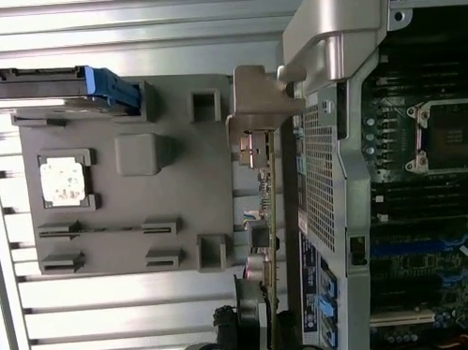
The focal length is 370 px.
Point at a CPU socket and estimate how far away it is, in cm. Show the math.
Pixel: (454, 127)
Edges: (452, 99), (452, 172)
Size in the image = 172 - 99 = 73 px
Real size ~ 7.5 cm
Depth = focal length * real size / size in the image = 370 * 7.5 / 73 = 38.0 cm
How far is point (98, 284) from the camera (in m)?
0.424
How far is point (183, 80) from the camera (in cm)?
37.7
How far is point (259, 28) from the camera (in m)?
0.372
